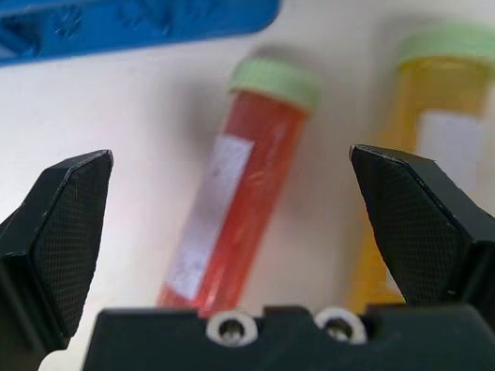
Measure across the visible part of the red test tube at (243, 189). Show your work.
Real size ≈ 2.6 cm
Edge pixels: (205, 177), (277, 201)
Size in pixels = sqrt((277 - 205)^2 + (201 - 177)^2) = 76 px
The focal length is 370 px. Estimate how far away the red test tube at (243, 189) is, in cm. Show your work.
Depth = focal length * real size / size in pixels = 370 * 2.6 / 76 = 12.7 cm
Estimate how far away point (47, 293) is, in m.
0.07
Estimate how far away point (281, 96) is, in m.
0.12
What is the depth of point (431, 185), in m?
0.07
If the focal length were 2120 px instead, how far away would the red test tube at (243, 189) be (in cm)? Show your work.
Depth = focal length * real size / size in pixels = 2120 * 2.6 / 76 = 72.5 cm
